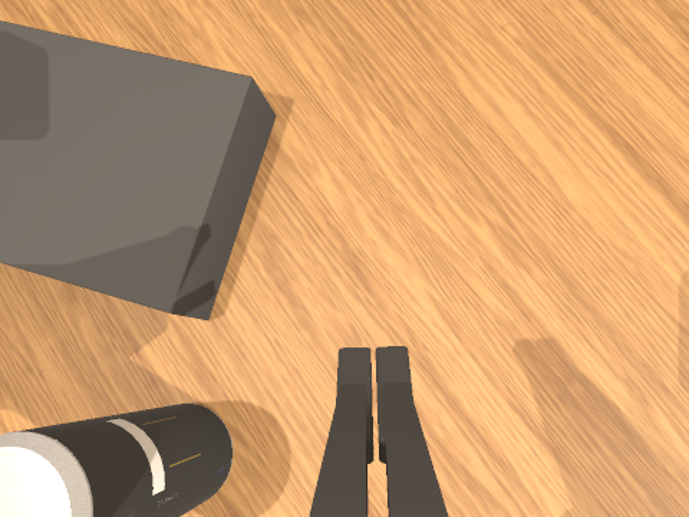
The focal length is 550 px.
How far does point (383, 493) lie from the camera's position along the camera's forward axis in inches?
11.29

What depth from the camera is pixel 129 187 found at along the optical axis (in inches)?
11.32

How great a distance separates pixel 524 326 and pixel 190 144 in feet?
0.652

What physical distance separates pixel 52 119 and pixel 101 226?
0.067m

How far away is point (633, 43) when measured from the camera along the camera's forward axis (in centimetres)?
31.0

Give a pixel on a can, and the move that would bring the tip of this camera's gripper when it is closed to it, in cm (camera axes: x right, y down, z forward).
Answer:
[95, 467], offset (-8.8, 4.5, 5.5)

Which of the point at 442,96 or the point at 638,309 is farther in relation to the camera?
the point at 442,96

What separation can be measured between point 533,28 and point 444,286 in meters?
0.163

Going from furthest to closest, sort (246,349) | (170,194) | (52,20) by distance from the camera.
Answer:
1. (52,20)
2. (246,349)
3. (170,194)

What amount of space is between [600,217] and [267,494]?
233 millimetres

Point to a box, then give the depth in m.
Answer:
(88, 161), 0.294 m

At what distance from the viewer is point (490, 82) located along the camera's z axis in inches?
12.56

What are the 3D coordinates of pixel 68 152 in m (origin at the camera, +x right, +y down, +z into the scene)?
(-0.144, -0.055, 0.297)

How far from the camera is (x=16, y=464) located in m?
0.179

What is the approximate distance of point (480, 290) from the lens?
29.8cm

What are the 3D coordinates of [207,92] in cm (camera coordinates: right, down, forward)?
(-7.1, -8.6, 29.1)

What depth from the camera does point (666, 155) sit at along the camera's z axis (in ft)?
0.970

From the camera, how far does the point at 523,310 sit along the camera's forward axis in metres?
0.293

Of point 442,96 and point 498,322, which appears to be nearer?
point 498,322
